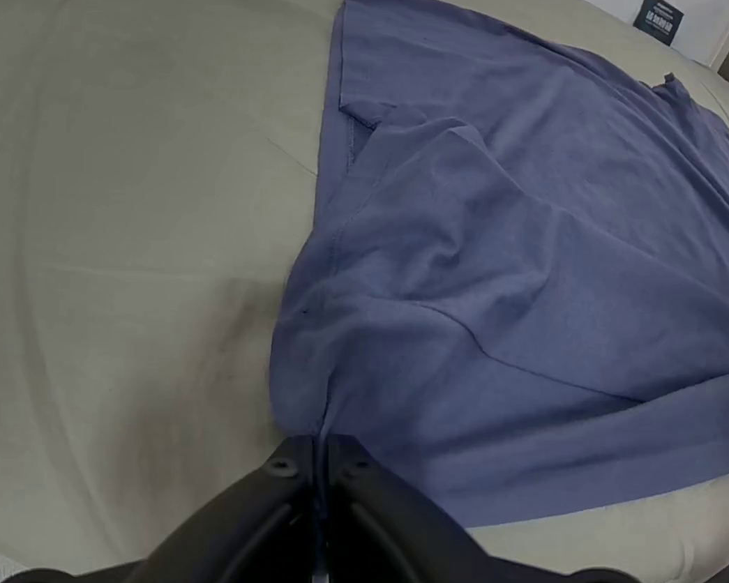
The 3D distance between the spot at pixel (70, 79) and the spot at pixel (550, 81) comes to 0.42 m.
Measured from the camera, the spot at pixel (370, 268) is 0.17 m away.
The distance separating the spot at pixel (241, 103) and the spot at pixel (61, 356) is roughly 0.18 m.
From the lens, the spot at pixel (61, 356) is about 0.13 m away.
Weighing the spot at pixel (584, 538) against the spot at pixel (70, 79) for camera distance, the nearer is the spot at pixel (584, 538).
